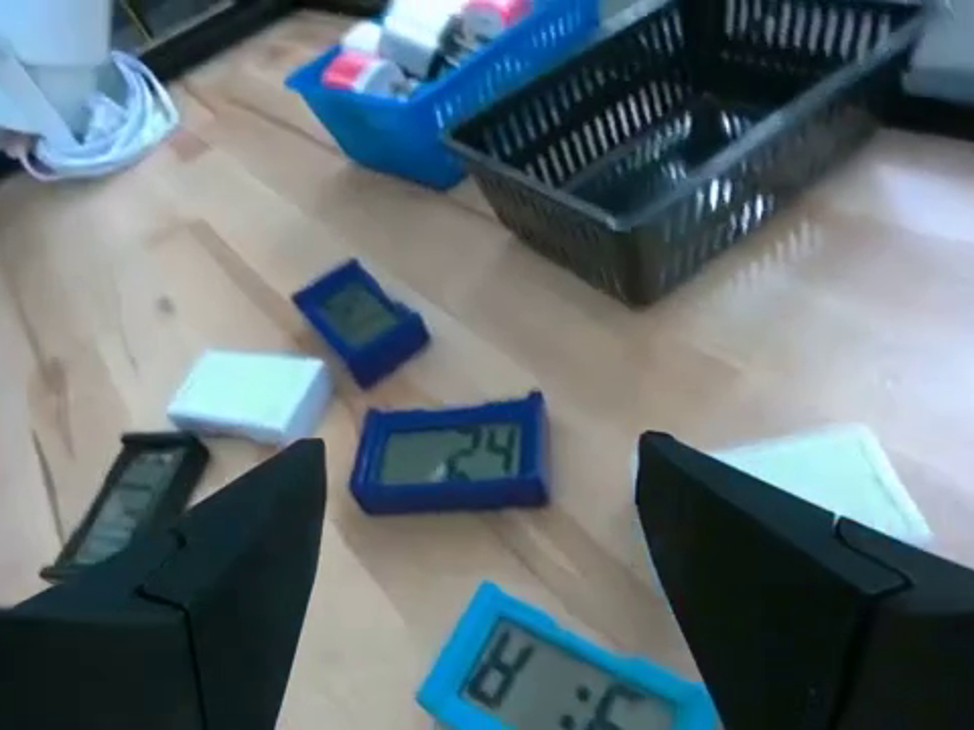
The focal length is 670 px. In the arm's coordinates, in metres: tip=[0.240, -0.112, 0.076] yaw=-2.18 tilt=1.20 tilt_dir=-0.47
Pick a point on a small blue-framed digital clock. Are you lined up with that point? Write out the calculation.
Small blue-framed digital clock: pixel (524, 678)
Spot straight below the gripper: (584, 656)
Gap right in the picture ≈ -0.015 m
Gap up in the picture ≈ -0.003 m
Picture right, in the arm's axes = (cos(yaw), sin(yaw)) = (cos(-2.18), sin(-2.18)) = (-0.572, -0.820)
Picture up, in the arm's axes = (-sin(yaw), cos(yaw)) = (0.820, -0.572)
Move = gap right × picture right + gap up × picture up = -0.015 × (-0.572, -0.820) + (-0.003) × (0.820, -0.572) = (0.006, 0.014) m
Target = tip + move = (0.240, -0.112) + (0.006, 0.014) = (0.246, -0.098) m
Length of the move = √(0.006² + 0.014²) = 0.015 m
Lined up (within 0.02 m)? 0.015 < 0.02, so yes
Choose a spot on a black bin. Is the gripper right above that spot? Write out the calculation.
Black bin: pixel (642, 155)
Spot straight below the gripper: (584, 656)
Gap right in the picture ≈ 0.063 m
Gap up in the picture ≈ 0.221 m
Picture right, in the arm's axes = (cos(yaw), sin(yaw)) = (cos(-2.18), sin(-2.18)) = (-0.572, -0.820)
Picture up, in the arm's axes = (-sin(yaw), cos(yaw)) = (0.820, -0.572)
Move = gap right × picture right + gap up × picture up = 0.063 × (-0.572, -0.820) + 0.221 × (0.820, -0.572) = (0.145, -0.178) m
Target = tip + move = (0.240, -0.112) + (0.145, -0.178) = (0.385, -0.290) m
Length of the move = √(0.145² + (-0.178)²) = 0.230 m
Lined up (within 0.02 m)? 0.230 ≥ 0.02, so no
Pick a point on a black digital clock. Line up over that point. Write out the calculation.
Black digital clock: pixel (159, 467)
Spot straight below the gripper: (584, 656)
Gap right in the picture ≈ -0.147 m
Gap up in the picture ≈ 0.088 m
Picture right, in the arm's axes = (cos(yaw), sin(yaw)) = (cos(-2.18), sin(-2.18)) = (-0.572, -0.820)
Picture up, in the arm's axes = (-sin(yaw), cos(yaw)) = (0.820, -0.572)
Move = gap right × picture right + gap up × picture up = -0.147 × (-0.572, -0.820) + 0.088 × (0.820, -0.572) = (0.156, 0.070) m
Target = tip + move = (0.240, -0.112) + (0.156, 0.070) = (0.396, -0.042) m
Length of the move = √(0.156² + 0.070²) = 0.171 m
Lined up before the move (within 0.02 m)? 0.171 ≥ 0.02, so no
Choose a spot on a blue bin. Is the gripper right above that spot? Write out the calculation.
Blue bin: pixel (388, 130)
Spot straight below the gripper: (584, 656)
Gap right in the picture ≈ -0.049 m
Gap up in the picture ≈ 0.247 m
Picture right, in the arm's axes = (cos(yaw), sin(yaw)) = (cos(-2.18), sin(-2.18)) = (-0.572, -0.820)
Picture up, in the arm's axes = (-sin(yaw), cos(yaw)) = (0.820, -0.572)
Move = gap right × picture right + gap up × picture up = -0.049 × (-0.572, -0.820) + 0.247 × (0.820, -0.572) = (0.231, -0.101) m
Target = tip + move = (0.240, -0.112) + (0.231, -0.101) = (0.471, -0.213) m
Length of the move = √(0.231² + (-0.101)²) = 0.252 m
Lined up (within 0.02 m)? 0.252 ≥ 0.02, so no
